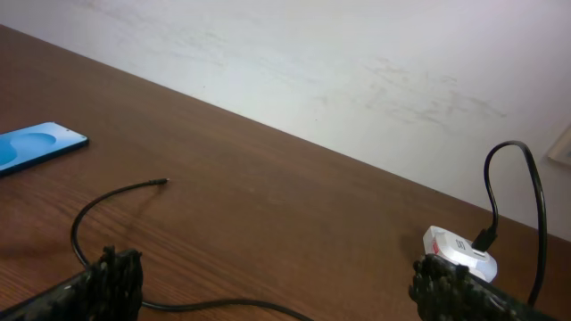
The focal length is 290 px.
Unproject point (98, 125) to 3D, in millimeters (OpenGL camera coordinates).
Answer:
(-297, 55, -463)

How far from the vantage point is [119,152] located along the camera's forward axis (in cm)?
41.5

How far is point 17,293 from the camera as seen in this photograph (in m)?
0.224

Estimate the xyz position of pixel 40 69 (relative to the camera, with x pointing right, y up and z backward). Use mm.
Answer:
(-496, 185, -586)

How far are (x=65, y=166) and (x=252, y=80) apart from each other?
37.9cm

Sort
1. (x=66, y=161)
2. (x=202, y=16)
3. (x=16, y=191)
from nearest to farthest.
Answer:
(x=16, y=191) < (x=66, y=161) < (x=202, y=16)

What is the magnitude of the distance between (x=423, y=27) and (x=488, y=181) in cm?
31.6

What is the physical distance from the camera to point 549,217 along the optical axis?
22.08 inches

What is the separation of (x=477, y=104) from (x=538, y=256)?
0.267 metres

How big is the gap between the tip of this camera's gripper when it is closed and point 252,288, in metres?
0.212

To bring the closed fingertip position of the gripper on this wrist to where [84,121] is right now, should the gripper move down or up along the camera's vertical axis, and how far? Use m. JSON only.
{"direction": "up", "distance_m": 0.095}

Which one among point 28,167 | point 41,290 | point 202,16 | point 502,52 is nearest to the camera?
point 41,290

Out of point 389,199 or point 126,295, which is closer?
point 126,295

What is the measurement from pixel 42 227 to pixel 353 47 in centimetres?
53.0

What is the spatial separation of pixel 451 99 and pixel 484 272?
327 millimetres

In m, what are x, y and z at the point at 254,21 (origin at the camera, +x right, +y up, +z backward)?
(-0.056, 0.274, -0.575)

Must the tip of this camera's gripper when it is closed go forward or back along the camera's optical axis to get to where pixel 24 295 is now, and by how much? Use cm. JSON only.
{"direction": "forward", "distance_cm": 12.9}

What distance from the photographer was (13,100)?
45.8cm

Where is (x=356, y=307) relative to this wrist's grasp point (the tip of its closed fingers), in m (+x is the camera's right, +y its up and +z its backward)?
(0.076, -0.118, -0.203)

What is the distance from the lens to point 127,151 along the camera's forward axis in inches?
16.71

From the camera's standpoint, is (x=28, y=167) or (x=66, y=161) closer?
(x=28, y=167)

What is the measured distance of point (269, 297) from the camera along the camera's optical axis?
0.922 feet

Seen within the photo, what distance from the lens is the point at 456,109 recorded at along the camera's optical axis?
53.4 centimetres

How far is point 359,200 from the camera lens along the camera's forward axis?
48.3 cm

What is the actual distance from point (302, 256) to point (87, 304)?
0.949 ft

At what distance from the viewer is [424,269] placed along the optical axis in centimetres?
9.3

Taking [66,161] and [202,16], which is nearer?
[66,161]
